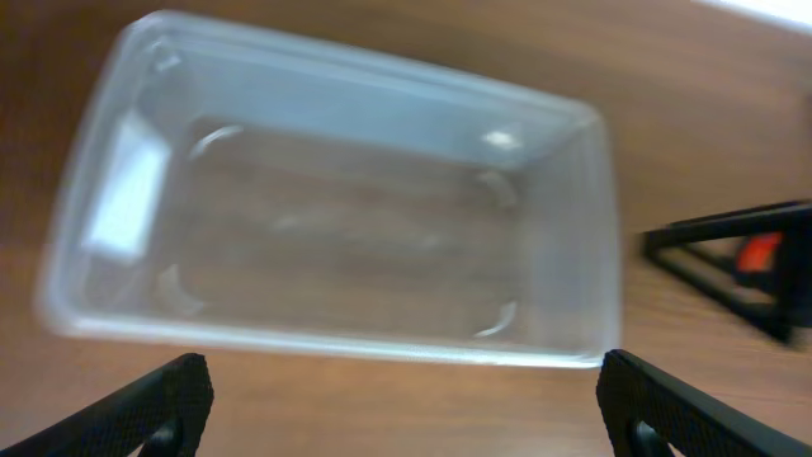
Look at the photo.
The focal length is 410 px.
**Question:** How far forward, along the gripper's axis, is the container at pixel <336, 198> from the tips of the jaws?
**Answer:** 250 millimetres

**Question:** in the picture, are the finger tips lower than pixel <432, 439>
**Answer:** no

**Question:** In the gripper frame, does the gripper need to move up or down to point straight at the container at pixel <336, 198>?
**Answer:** down

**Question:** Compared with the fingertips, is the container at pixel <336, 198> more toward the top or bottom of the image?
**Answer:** top

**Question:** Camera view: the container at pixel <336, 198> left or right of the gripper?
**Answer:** left

